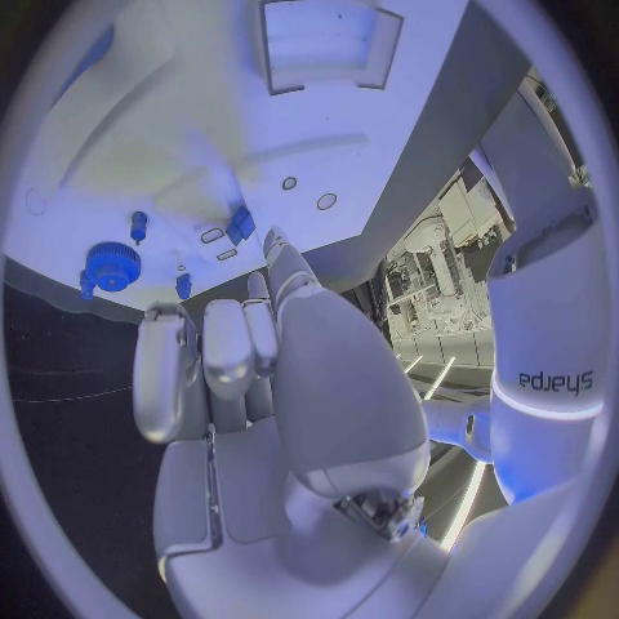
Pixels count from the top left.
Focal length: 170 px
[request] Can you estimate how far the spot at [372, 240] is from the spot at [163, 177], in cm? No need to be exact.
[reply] approximately 34 centimeters
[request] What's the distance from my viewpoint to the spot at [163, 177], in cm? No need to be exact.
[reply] approximately 9 centimeters
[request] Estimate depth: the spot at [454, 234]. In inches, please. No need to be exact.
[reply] approximately 70 inches
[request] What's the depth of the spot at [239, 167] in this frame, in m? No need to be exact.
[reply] approximately 0.11 meters
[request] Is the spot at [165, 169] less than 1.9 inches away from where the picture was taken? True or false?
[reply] false
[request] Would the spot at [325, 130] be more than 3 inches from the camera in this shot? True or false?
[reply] true
